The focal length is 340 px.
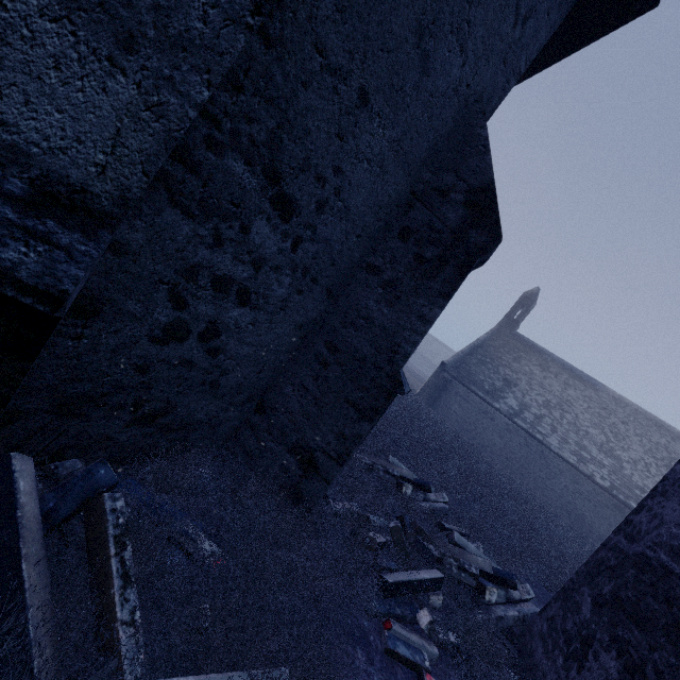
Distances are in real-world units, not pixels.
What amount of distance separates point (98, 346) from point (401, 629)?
413 centimetres

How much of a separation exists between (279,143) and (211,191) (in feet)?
1.91

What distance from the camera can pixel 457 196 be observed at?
141 inches

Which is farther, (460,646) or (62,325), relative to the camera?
(460,646)

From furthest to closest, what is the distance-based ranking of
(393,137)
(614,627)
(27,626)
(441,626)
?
(441,626), (614,627), (393,137), (27,626)

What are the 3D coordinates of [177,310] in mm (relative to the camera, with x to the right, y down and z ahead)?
(-1206, -218, 2531)

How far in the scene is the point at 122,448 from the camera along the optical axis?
2.96m

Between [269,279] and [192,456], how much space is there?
2.10 metres

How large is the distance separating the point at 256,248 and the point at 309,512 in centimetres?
297

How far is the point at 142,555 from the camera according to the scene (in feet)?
7.63

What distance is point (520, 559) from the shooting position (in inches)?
316

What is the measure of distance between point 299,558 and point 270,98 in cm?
389

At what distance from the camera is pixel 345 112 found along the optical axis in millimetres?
2541

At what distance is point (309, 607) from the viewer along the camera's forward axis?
2.95m

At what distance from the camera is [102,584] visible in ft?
6.59

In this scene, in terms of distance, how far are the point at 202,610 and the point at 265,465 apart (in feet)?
5.69

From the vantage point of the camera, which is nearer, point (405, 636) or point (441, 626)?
point (405, 636)

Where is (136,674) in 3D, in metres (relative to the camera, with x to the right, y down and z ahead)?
(-1.10, 1.80, 1.83)

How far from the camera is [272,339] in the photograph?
11.6 feet

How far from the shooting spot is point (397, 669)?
11.1 feet

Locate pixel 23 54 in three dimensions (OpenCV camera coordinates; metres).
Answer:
(-0.77, -0.69, 0.83)

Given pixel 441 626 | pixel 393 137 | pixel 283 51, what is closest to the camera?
pixel 283 51

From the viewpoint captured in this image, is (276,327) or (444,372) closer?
(276,327)
